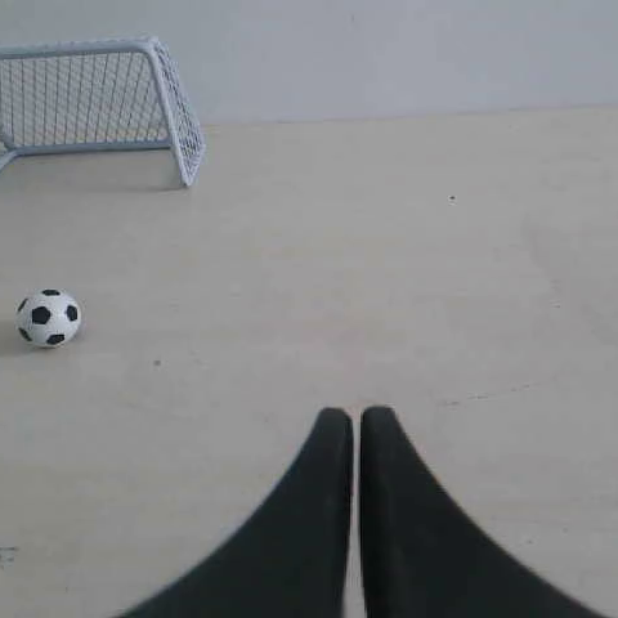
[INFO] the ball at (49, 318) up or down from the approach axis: down
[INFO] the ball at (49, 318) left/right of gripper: left
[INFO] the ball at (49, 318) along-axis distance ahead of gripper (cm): 25.0
